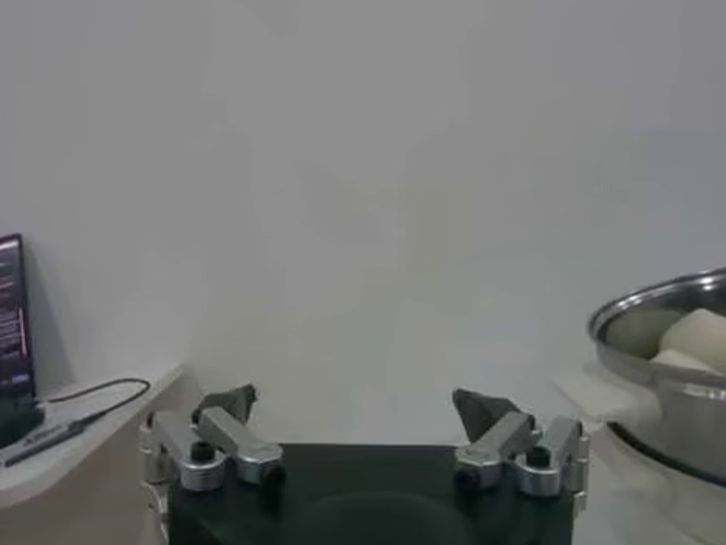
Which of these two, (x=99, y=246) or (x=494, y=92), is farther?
(x=99, y=246)

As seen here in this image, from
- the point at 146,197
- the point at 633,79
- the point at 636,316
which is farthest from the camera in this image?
the point at 146,197

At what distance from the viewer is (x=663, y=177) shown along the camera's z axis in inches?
27.06

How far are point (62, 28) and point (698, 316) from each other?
2.980 feet

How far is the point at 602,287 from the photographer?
2.342 feet

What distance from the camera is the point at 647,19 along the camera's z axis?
66.3 centimetres

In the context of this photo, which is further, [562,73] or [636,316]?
[562,73]

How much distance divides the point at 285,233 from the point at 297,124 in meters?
0.157

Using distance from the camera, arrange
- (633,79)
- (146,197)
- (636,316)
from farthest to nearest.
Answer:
(146,197)
(633,79)
(636,316)

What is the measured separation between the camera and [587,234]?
70.7 centimetres

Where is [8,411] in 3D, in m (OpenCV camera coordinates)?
(-0.407, 0.159, 0.558)

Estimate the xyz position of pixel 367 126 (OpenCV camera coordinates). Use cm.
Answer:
(0.6, -20.6, 71.9)

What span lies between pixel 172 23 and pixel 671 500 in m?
0.807

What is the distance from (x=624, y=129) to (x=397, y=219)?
0.320m

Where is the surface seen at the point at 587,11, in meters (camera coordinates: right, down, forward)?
(0.290, -0.338, 0.669)

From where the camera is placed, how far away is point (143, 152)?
2.472 feet

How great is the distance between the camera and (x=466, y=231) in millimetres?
723

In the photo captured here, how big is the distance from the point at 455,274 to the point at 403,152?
0.615ft

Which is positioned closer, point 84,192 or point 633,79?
point 633,79

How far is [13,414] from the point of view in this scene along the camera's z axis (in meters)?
0.554

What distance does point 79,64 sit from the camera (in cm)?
74.7

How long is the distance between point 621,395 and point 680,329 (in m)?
0.172

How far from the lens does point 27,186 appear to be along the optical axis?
77.5cm
